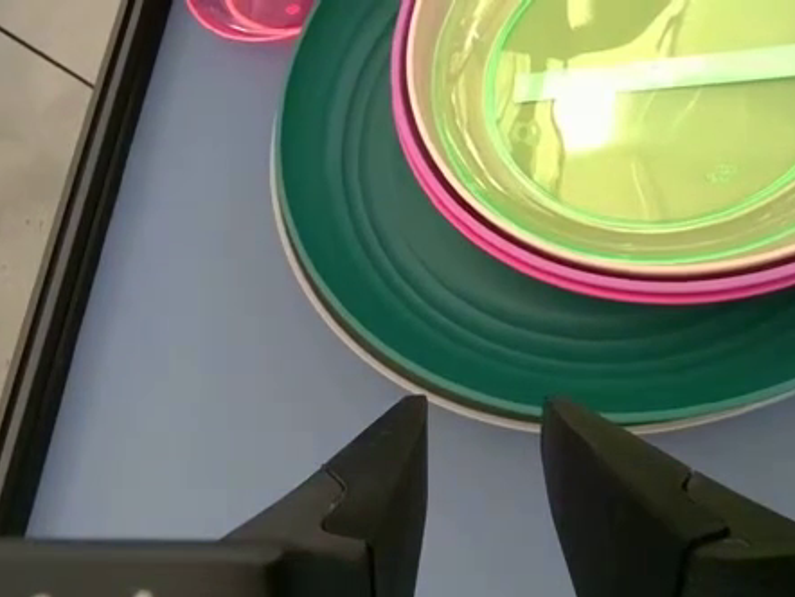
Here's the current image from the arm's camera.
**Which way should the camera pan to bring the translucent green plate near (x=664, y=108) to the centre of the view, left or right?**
right

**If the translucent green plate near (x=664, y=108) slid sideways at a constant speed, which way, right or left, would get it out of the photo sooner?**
right

